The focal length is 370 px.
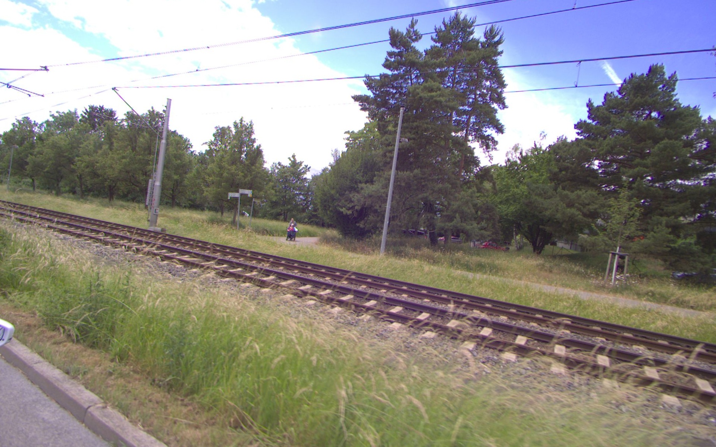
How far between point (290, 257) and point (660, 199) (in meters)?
20.8

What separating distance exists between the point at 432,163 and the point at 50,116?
3105 inches

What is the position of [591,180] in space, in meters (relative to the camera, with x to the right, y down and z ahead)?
(15.53, -3.41, 24.65)

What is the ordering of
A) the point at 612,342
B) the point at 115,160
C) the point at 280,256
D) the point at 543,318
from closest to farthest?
the point at 612,342
the point at 543,318
the point at 280,256
the point at 115,160

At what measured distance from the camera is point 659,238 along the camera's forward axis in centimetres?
1917

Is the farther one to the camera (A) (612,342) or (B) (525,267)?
(B) (525,267)

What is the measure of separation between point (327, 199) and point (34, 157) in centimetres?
4743

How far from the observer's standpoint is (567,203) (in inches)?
945

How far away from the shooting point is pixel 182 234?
21669mm

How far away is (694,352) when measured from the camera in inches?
284

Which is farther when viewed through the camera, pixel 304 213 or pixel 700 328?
pixel 304 213

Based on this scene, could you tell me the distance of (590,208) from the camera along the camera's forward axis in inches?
889

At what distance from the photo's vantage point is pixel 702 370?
5.81 metres

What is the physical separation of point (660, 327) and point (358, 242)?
1809 centimetres

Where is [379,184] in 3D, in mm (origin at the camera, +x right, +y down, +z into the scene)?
(1215, -2903, 22888)

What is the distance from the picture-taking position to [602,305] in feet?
37.5

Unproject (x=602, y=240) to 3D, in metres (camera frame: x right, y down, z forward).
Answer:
(14.28, 0.39, 21.61)

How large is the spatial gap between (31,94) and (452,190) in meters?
22.9

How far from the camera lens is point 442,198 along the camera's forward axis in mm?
23230

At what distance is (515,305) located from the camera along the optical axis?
12679 mm

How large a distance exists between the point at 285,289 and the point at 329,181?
17441mm

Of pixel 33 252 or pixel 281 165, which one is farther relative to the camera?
pixel 281 165

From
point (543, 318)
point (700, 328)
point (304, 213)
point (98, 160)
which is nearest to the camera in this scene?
point (543, 318)
